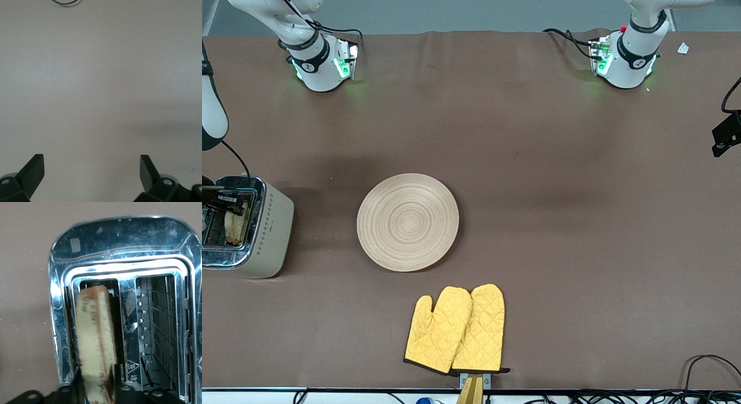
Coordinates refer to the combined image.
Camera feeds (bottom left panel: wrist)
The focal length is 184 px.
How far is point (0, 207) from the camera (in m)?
0.331
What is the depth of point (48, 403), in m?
0.108
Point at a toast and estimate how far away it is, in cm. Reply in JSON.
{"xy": [96, 340], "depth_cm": 14.9}
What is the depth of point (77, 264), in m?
0.167
